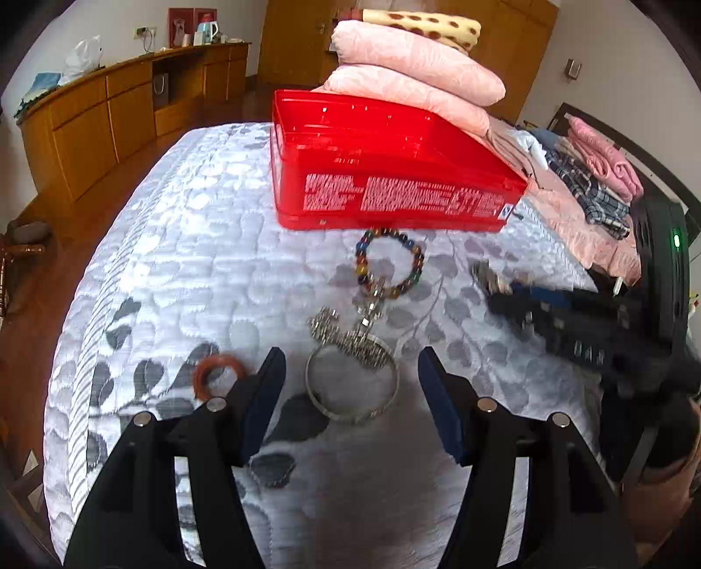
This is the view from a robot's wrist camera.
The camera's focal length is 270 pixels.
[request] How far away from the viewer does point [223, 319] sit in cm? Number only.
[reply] 14.1
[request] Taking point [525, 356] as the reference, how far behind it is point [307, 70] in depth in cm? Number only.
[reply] 256.3
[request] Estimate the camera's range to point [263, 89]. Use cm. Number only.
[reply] 248.0
